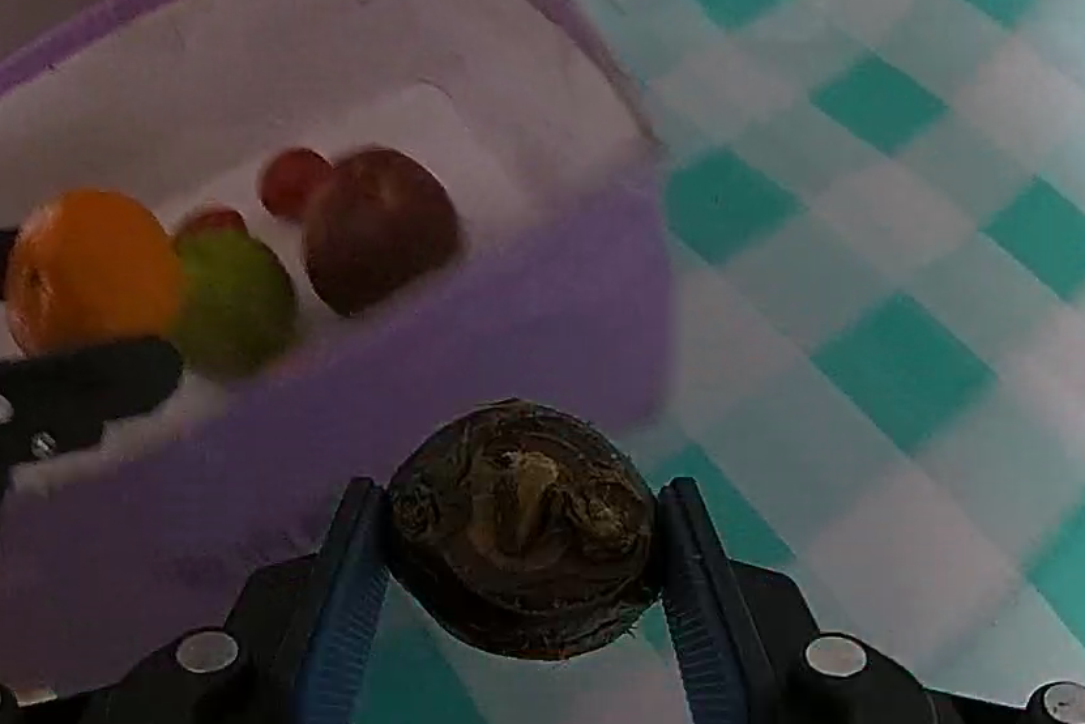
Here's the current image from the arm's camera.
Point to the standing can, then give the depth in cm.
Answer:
standing can not found
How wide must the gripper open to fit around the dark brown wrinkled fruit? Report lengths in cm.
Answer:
4.0
